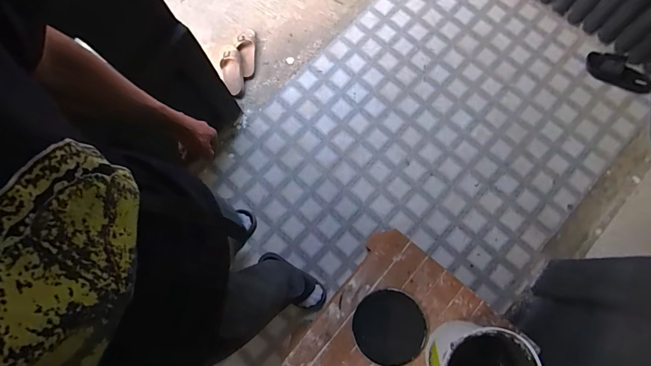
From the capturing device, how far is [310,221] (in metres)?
1.406

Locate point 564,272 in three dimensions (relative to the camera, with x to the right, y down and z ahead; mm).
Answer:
(764, 285, 1139)

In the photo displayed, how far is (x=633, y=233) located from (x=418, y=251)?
105.7 centimetres

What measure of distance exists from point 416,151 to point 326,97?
17.34 inches

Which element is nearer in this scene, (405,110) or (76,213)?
(76,213)

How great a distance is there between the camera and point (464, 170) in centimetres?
142.6

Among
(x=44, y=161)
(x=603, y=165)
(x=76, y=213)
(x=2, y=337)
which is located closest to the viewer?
(x=2, y=337)

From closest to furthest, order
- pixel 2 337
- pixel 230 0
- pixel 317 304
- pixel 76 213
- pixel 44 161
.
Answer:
pixel 2 337 < pixel 44 161 < pixel 76 213 < pixel 317 304 < pixel 230 0

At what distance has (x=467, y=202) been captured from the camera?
139.7 cm

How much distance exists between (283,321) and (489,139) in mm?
1088

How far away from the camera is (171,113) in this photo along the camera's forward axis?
0.563 m

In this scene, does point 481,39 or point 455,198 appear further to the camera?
point 481,39

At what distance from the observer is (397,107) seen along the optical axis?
1506 millimetres

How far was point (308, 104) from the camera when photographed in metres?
1.503

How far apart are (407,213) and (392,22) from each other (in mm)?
870

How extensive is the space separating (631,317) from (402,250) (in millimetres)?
545

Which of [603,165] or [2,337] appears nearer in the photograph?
[2,337]

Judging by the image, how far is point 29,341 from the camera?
21.3 cm

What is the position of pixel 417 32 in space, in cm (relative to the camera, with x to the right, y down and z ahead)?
(41.2, -67.5, 159.7)

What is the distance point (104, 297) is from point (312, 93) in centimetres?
133.0

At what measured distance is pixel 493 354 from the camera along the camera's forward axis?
776 mm

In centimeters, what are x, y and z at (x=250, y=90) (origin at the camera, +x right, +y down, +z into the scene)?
(-31.9, -39.3, 152.3)

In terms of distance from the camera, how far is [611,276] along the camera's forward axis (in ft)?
3.190
